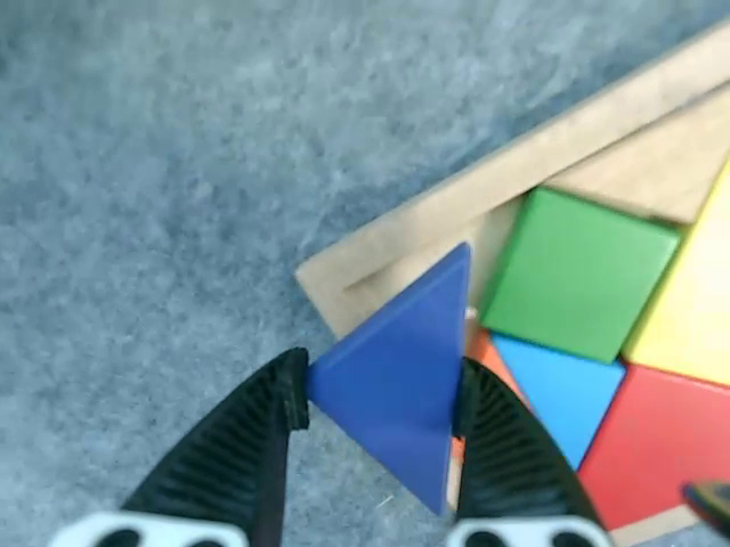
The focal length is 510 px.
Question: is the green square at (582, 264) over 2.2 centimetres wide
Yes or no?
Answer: Yes

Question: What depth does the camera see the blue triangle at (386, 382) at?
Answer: 11.4 centimetres

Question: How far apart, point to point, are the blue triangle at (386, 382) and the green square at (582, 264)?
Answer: 5.3 centimetres

